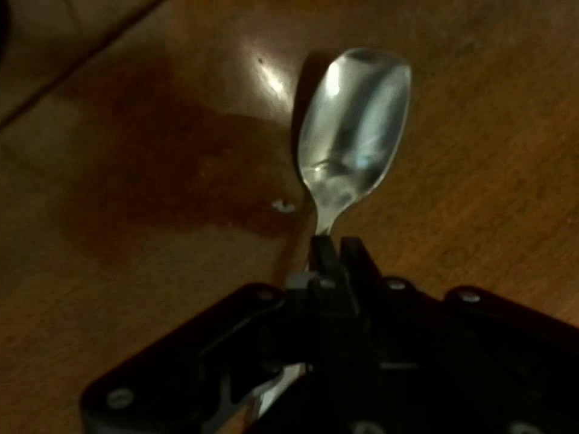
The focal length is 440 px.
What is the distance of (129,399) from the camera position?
8.1 cm

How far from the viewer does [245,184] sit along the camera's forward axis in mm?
182

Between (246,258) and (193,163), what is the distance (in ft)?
0.157

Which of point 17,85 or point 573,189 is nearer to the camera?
point 17,85

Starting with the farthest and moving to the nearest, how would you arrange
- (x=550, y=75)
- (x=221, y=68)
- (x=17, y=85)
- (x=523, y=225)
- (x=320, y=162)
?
(x=523, y=225), (x=550, y=75), (x=320, y=162), (x=221, y=68), (x=17, y=85)

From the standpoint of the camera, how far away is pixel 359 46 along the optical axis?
182 mm

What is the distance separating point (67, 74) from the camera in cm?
14.7

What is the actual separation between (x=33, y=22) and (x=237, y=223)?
0.334 feet

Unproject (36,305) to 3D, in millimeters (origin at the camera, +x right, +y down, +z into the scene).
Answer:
(-99, 35, 165)

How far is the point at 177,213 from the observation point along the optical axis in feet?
0.573

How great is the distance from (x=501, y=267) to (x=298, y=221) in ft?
0.408

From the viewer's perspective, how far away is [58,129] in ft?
0.493

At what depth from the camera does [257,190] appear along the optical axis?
18.4 centimetres

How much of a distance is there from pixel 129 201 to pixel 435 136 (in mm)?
138

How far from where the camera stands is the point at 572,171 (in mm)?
246

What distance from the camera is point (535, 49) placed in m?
0.214

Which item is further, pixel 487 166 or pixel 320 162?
pixel 487 166

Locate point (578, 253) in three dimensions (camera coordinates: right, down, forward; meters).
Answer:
(0.164, 0.021, 0.267)

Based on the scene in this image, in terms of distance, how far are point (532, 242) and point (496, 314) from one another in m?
0.156

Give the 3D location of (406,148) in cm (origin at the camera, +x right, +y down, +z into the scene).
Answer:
(5.2, -3.1, 20.5)

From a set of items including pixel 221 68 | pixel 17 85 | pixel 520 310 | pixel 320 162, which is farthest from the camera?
pixel 320 162

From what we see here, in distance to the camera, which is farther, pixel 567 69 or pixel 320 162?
pixel 567 69

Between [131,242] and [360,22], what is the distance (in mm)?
126
